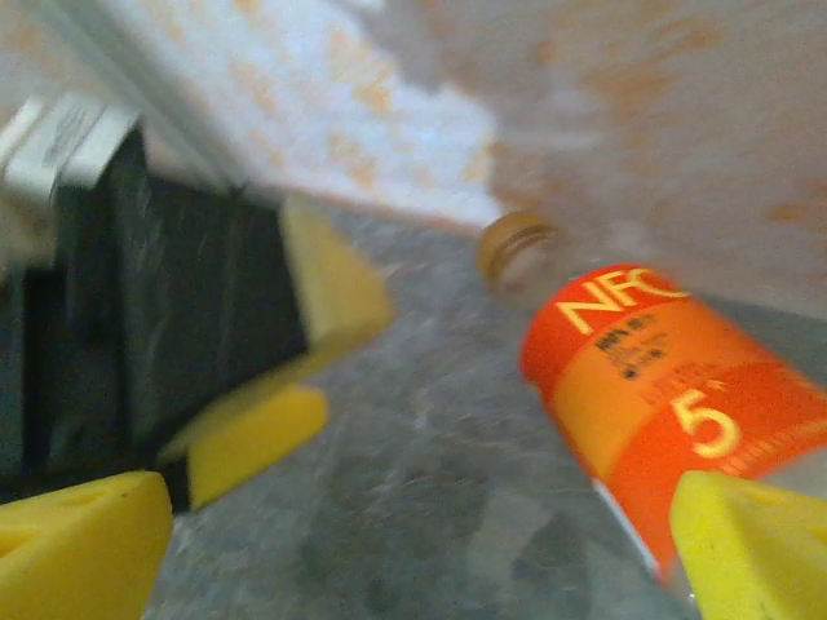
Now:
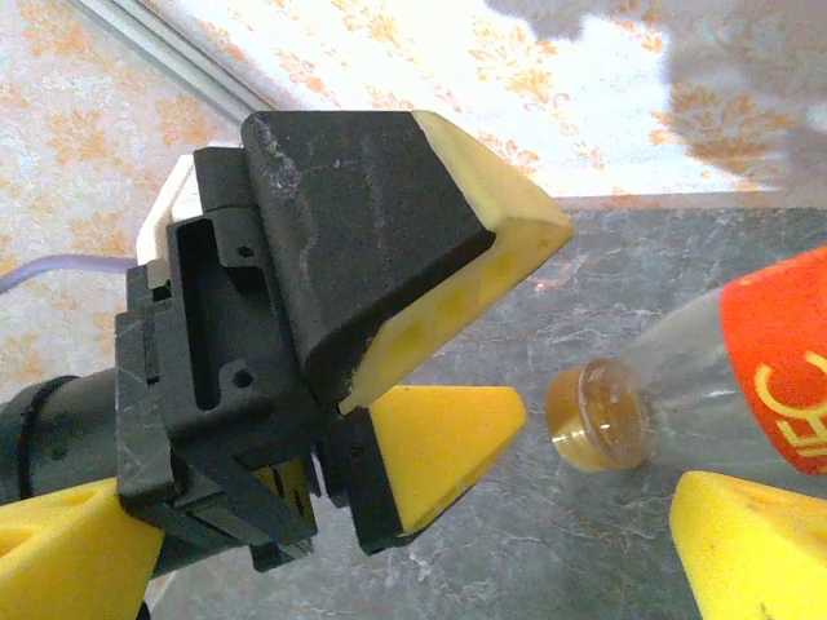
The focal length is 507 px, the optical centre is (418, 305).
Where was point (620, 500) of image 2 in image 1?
[372, 482]
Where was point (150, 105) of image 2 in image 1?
out of view
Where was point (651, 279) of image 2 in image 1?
[444, 295]
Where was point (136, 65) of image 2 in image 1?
out of view
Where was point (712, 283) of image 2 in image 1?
[486, 307]
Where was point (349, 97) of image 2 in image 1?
[207, 56]
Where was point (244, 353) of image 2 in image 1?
moved
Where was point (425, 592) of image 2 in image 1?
[180, 561]
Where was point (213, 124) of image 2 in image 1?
[43, 35]
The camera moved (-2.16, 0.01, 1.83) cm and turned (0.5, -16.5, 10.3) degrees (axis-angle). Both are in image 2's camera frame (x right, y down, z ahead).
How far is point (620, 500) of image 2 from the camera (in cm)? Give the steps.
Match in image 1: (372, 482)
Lens distortion: small
Without the rotation = (372, 482) rotated by (-0.5, 16.5, -10.3) degrees = (553, 484)
Parallax in x = 553 - 620 = -67 px
Pixels from centre = 553 - 418 = 135 px
Depth = (focal length * move right - pixels from centre * move ahead) / parallax = (507 * (-2.16) - 135 * 1.83) / (-67) = (-1095.12 - 247.05) / (-67) = -1342.17 / (-67) = 20.0 cm
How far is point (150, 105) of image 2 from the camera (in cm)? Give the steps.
Match in image 1: out of view, so can't triangulate
Depth ≈ 49.0 cm
